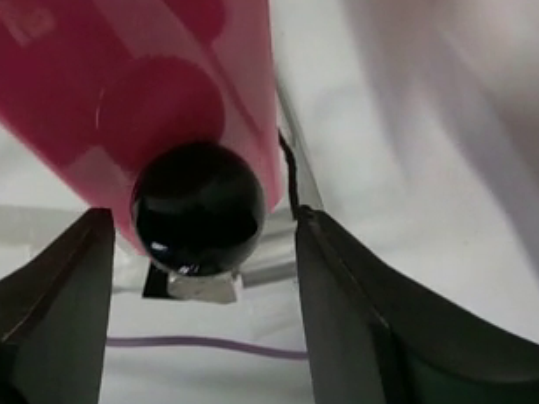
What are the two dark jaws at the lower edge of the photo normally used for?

Grasping and holding objects.

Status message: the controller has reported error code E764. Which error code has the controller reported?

The controller has reported error code E764.

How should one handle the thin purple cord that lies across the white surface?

It should be moved gently, without pulling it taut or snagging it.

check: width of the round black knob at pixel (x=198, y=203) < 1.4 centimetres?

no

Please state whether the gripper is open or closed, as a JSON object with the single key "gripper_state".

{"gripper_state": "open"}

